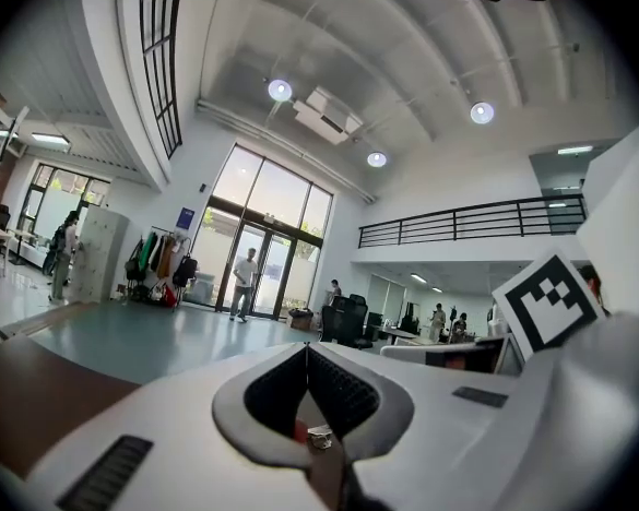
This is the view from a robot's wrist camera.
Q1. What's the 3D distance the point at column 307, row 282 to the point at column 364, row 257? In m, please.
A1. About 2.014 m apart.

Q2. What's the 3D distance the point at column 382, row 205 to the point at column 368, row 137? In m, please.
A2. About 2.275 m apart.

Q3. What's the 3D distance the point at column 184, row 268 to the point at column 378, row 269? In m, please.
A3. About 6.065 m apart.

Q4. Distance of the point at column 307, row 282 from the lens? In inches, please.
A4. Its depth is about 196.8 in.

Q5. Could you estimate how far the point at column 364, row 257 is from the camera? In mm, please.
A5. About 5324 mm from the camera.

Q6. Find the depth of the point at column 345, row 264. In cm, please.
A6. Somewhere near 558.0 cm.

